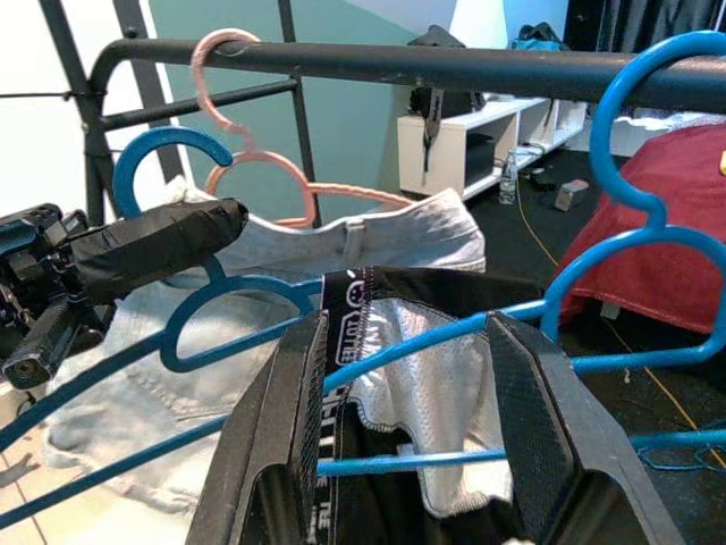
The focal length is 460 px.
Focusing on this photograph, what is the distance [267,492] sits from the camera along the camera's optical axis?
6.7cm

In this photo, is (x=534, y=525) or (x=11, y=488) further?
(x=11, y=488)

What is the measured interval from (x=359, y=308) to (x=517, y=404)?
0.143 m

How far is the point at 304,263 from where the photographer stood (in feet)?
0.954

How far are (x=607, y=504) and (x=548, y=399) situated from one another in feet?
0.057

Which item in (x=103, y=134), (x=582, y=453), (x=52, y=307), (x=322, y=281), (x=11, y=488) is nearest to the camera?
(x=582, y=453)

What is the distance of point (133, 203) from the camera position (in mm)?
167

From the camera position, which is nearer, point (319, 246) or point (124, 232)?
point (124, 232)

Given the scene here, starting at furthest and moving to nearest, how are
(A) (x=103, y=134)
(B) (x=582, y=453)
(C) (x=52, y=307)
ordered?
(A) (x=103, y=134), (C) (x=52, y=307), (B) (x=582, y=453)

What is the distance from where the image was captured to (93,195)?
425 mm

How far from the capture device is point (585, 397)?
3.09 inches

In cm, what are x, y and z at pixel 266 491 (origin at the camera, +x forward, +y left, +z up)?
(6.7, 1.4, -3.3)

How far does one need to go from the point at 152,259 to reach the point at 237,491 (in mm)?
118

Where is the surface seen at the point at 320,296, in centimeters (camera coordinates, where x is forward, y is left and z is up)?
(23.0, 2.1, -1.6)

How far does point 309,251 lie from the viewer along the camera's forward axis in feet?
0.935

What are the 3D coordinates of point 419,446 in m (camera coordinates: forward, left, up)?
(0.251, -0.031, -0.100)

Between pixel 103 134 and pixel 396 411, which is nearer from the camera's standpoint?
pixel 396 411

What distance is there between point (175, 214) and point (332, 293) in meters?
0.086

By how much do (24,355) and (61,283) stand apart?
3.5 cm

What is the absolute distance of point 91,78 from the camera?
401 millimetres

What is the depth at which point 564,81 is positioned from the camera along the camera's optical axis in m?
0.173

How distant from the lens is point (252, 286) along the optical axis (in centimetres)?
21.7

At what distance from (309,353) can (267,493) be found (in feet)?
0.092
